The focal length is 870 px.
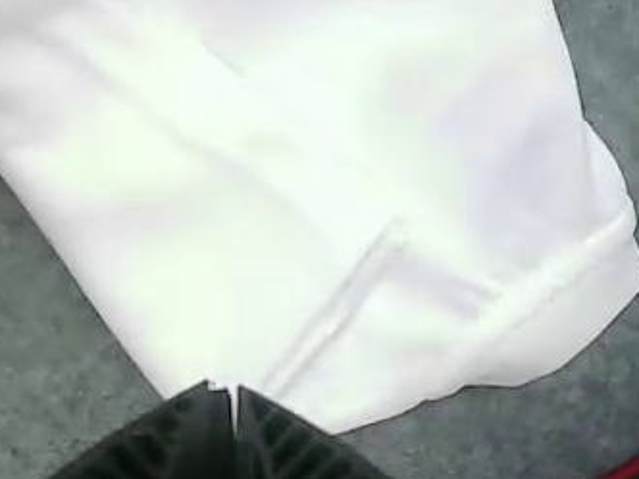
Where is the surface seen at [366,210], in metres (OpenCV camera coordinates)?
(0.012, -0.007, 0.215)

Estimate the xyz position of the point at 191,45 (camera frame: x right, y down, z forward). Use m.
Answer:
(-0.031, -0.046, 0.211)

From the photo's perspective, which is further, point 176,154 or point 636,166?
point 636,166

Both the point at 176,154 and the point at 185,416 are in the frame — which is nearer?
the point at 185,416

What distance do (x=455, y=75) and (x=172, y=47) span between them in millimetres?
69

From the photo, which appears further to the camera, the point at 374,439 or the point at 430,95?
the point at 374,439

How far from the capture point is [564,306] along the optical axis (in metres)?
0.23

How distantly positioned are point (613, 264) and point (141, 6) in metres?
0.14

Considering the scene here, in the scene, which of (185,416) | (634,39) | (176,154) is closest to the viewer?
(185,416)

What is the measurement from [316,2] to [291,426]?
128mm

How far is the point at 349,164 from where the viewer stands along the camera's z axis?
21.7 cm

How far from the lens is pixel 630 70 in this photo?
0.24 meters

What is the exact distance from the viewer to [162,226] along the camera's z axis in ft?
0.69

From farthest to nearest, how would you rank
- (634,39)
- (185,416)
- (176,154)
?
(634,39), (176,154), (185,416)

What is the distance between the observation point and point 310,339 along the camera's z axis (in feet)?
0.71

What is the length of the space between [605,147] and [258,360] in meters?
0.11

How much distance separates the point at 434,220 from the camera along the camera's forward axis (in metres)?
0.22

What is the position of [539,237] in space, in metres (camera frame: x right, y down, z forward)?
(0.057, 0.000, 0.229)

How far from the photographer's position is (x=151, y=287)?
0.694ft

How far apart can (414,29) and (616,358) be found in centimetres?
11.5

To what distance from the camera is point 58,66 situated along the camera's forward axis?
20.5 centimetres

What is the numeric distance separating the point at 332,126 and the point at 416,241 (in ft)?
0.12

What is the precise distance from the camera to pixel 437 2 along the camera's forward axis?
0.720ft
